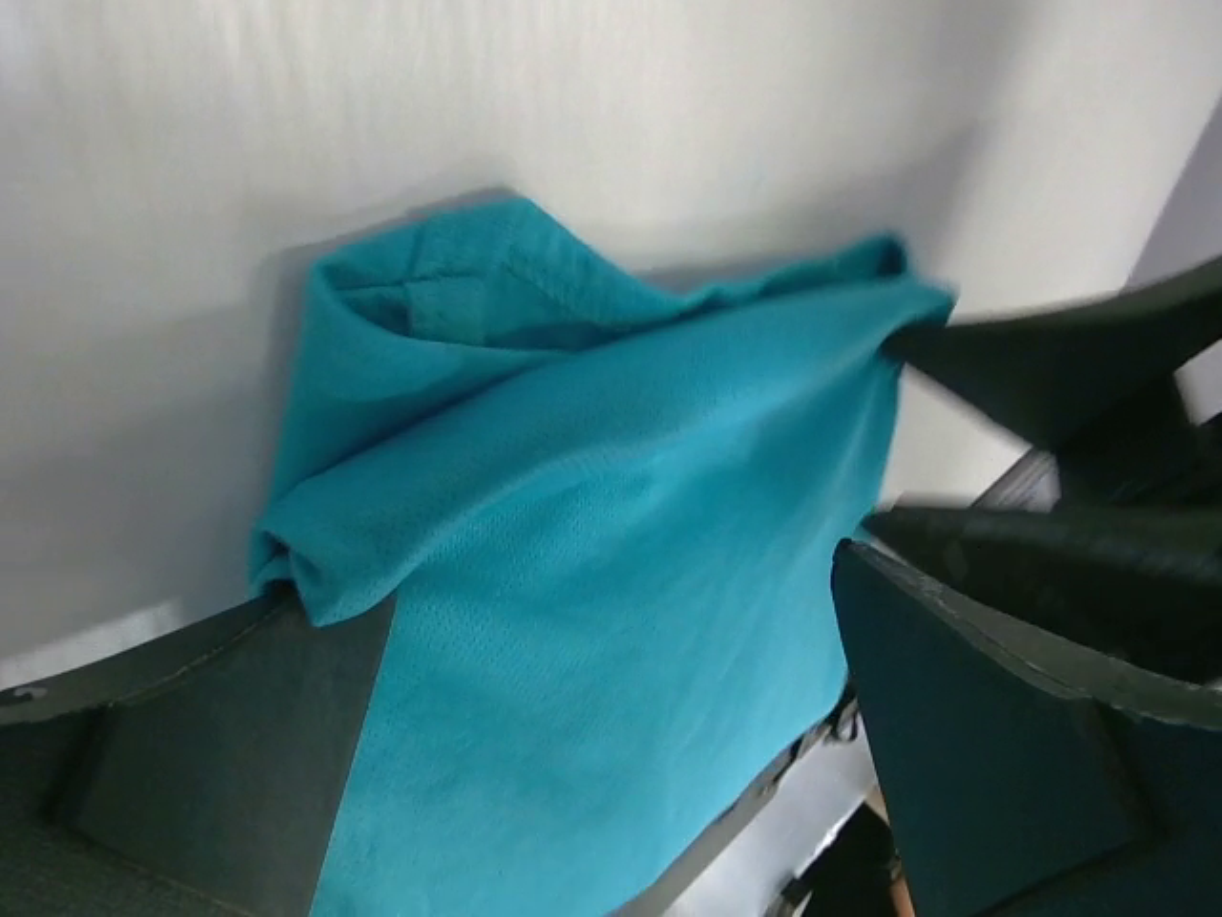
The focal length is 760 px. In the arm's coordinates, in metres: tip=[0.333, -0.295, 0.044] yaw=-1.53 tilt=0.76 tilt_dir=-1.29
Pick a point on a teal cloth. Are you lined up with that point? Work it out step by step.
Teal cloth: at (634, 597)
Where the gripper would land if it went straight down: (558, 523)
Gap right in the picture: about 0.021 m
Gap up in the picture: about -0.039 m
Picture right, in the arm's axes = (cos(yaw), sin(yaw)) = (cos(-1.53), sin(-1.53)) = (0.041, -0.999)
Picture up, in the arm's axes = (-sin(yaw), cos(yaw)) = (0.999, 0.041)
Move = gap right * picture right + gap up * picture up = 0.021 * (0.041, -0.999) + (-0.039) * (0.999, 0.041) = (-0.038, -0.023) m
Target = tip + move = (0.333, -0.295) + (-0.038, -0.023) = (0.295, -0.318) m
Distance to move = sqrt((-0.038)^2 + (-0.023)^2) = 0.044 m
Lined up (within 0.02 m)? 0.044 >= 0.02, so no
